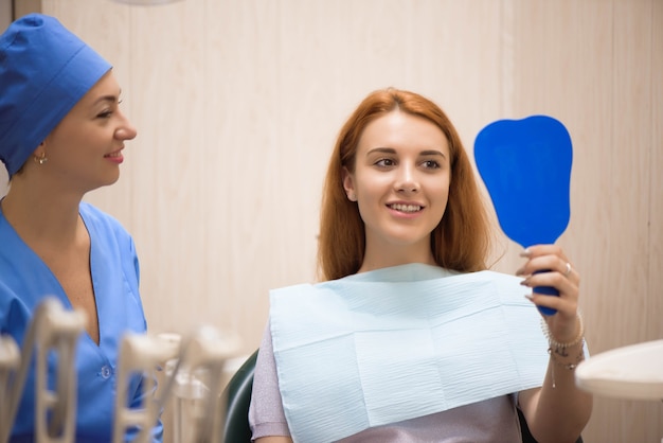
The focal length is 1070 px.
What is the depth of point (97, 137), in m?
1.539
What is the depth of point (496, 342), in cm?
163.5
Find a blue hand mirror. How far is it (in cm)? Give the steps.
Position in the image: (527, 179)
Edge pixels: (517, 120), (551, 313)
Span in the image = √((551 − 517)² + (313 − 120)²) = 196 px
Physical span ≈ 25.1 cm
Distance from the camera = focal length × physical span ÷ span in the image = 1070 × 25.1 ÷ 196 = 137.0 cm
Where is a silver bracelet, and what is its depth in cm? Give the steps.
Position in the image: (569, 343)
Edge pixels: (545, 337), (584, 331)
Span in the image = √((584 − 545)² + (337 − 331)²) = 39 px
Physical span ≈ 5.2 cm
Distance from the camera = focal length × physical span ÷ span in the image = 1070 × 5.2 ÷ 39 = 142.7 cm
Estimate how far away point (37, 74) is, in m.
1.498
